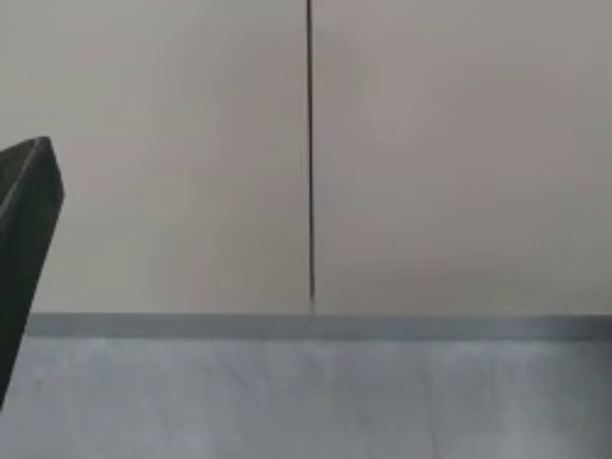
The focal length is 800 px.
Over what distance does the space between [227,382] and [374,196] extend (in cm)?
30.1

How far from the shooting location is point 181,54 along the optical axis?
1.881 feet

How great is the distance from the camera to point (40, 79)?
1.942 feet

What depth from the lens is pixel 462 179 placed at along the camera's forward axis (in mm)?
661

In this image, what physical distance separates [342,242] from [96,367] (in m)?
0.335

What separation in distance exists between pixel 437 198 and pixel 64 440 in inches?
17.94

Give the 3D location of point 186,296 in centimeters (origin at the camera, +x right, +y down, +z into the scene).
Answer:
(-11.7, 6.4, 78.0)

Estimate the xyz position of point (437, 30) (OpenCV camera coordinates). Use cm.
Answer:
(9.3, -14.1, 55.6)

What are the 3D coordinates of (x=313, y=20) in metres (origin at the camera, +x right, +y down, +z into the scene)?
(0.005, -0.147, 0.551)

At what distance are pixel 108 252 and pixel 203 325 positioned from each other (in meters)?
0.186

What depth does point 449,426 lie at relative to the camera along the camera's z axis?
82.5cm

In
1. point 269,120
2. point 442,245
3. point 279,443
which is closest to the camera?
point 269,120

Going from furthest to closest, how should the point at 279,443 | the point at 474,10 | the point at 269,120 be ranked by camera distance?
1. the point at 279,443
2. the point at 269,120
3. the point at 474,10

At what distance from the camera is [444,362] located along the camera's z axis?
2.853 feet

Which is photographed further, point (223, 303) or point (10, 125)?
point (223, 303)

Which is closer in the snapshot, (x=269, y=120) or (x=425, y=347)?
(x=269, y=120)

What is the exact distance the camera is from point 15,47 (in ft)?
1.876

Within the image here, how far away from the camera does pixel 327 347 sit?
0.884 meters

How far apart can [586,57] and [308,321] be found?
0.426 meters

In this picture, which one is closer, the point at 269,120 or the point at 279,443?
the point at 269,120

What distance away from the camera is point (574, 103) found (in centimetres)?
60.2

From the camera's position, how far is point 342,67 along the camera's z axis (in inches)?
22.86

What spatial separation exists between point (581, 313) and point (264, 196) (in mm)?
345
